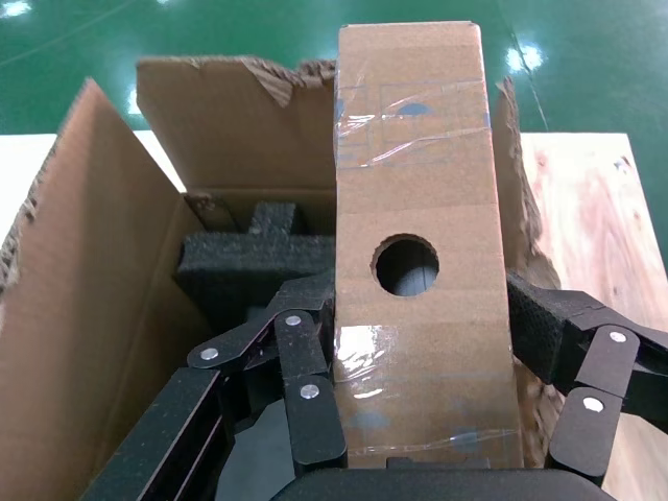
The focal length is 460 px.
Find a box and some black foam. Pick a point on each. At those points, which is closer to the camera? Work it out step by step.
Box: pixel (81, 328), depth ≈ 32.2 cm
Black foam: pixel (236, 265), depth ≈ 43.4 cm
Compare the depths: 32.2 < 43.4
Answer: box
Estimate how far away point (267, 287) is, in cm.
45.3
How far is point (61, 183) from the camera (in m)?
0.300
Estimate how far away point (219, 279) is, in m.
0.443
